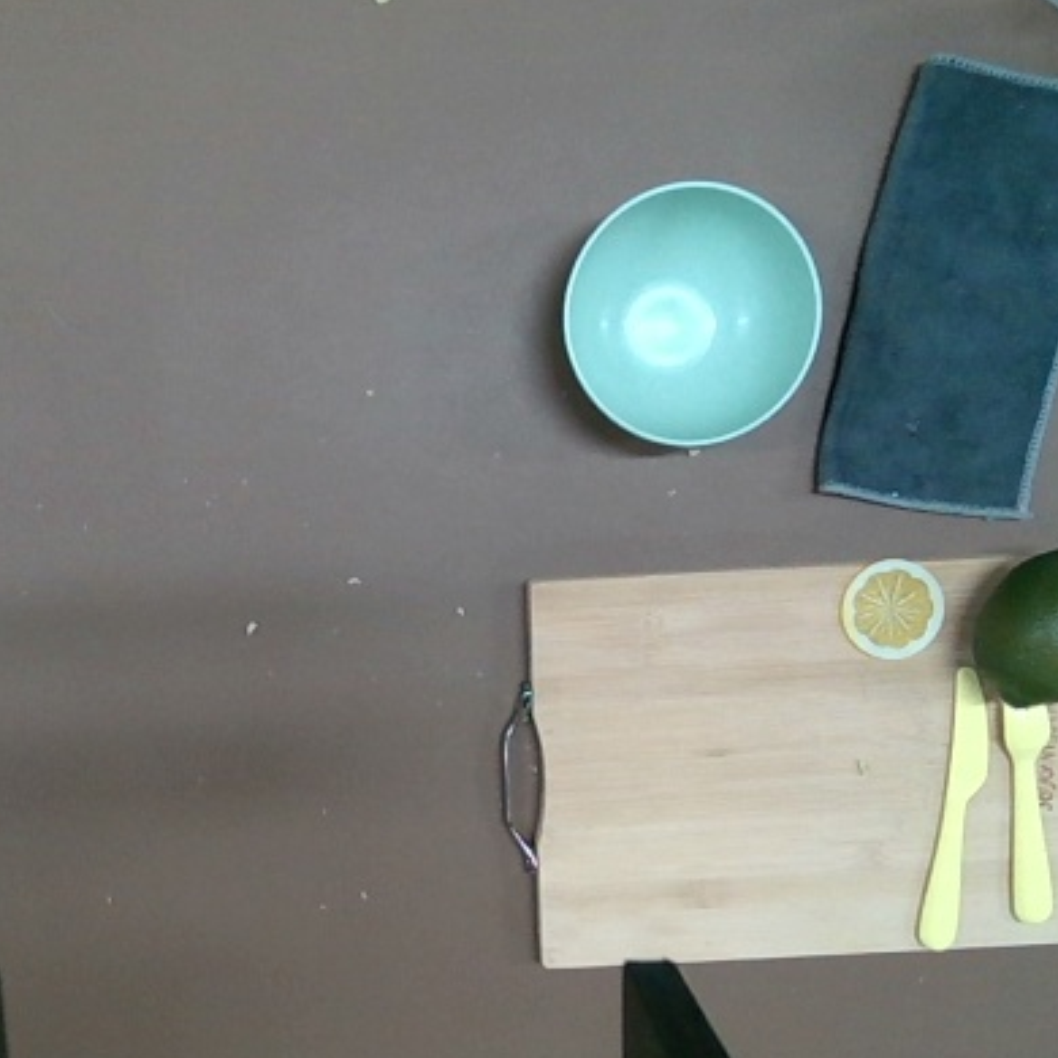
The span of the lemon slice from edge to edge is 5.8 centimeters.
